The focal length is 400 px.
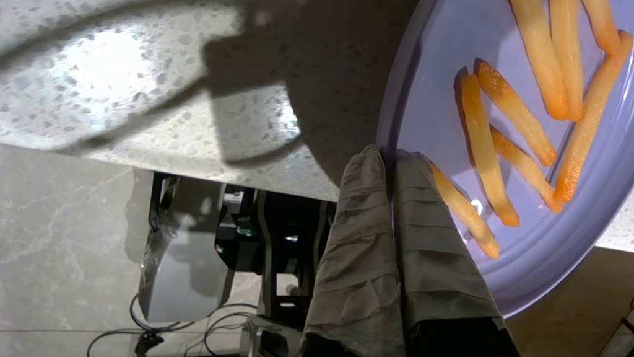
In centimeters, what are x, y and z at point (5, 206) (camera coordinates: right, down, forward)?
(-71.7, 6.5, 99.1)

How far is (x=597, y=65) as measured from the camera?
0.189 meters

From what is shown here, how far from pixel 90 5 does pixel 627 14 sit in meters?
0.231

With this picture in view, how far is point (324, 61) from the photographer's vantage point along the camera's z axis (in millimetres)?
175

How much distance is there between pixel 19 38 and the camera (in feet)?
0.479

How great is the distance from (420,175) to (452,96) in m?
0.058

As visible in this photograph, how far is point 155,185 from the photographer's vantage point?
2.775 feet

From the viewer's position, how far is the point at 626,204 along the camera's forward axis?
27.3cm

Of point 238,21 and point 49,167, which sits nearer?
point 238,21

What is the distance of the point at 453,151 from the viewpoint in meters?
0.166

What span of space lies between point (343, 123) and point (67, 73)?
11.0cm

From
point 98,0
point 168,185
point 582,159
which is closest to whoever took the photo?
point 98,0

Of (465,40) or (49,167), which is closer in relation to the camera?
(465,40)

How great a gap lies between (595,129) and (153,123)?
20.9 centimetres

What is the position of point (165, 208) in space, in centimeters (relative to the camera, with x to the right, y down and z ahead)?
(-31.1, 6.2, 86.2)

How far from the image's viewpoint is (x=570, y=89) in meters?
0.182

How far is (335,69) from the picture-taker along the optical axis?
0.585 feet

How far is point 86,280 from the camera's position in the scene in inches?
44.55

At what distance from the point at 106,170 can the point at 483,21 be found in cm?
102.0

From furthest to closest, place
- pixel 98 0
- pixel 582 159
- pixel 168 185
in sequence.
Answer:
1. pixel 168 185
2. pixel 582 159
3. pixel 98 0

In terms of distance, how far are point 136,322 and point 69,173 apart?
50.5 cm

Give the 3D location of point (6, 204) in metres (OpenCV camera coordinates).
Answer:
(-0.716, 0.062, 0.991)
